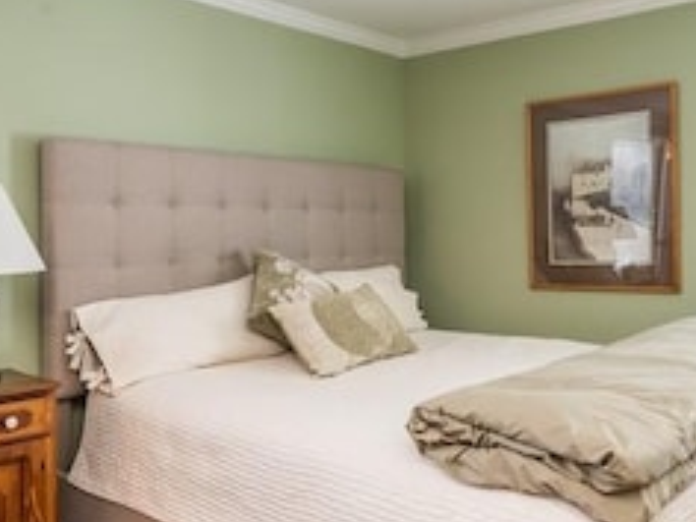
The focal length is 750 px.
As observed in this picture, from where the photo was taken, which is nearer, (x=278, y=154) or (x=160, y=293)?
(x=160, y=293)

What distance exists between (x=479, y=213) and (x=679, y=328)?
1.68m

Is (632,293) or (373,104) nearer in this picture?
(632,293)

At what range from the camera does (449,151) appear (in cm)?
426

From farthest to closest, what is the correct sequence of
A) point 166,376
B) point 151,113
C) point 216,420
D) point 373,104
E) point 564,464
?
1. point 373,104
2. point 151,113
3. point 166,376
4. point 216,420
5. point 564,464

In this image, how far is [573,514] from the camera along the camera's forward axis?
5.06ft

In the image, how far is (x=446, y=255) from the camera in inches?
169

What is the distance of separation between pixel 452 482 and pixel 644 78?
2.54 meters

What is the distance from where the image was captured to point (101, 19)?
3065 millimetres

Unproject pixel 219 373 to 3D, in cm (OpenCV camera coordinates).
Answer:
(-47, 41, 279)

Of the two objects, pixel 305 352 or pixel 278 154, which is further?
pixel 278 154

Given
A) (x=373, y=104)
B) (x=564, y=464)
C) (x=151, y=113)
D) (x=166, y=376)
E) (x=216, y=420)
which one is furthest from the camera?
(x=373, y=104)

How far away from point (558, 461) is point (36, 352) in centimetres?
208

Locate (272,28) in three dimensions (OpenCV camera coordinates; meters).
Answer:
(-0.37, -1.19, 3.73)

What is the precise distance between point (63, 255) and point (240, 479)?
123 centimetres

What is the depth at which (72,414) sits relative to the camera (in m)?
2.97

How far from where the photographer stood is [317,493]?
6.26 ft

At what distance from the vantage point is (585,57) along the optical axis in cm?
367

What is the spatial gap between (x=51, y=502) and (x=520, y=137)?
2761 millimetres

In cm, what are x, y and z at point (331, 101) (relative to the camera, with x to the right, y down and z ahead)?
(-8, -88, 403)

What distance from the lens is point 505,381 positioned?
1.96 metres

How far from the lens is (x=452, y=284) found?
4.28 m

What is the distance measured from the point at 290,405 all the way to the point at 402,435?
0.45 m
